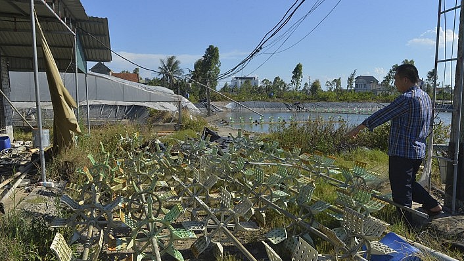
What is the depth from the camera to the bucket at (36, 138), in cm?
698.4
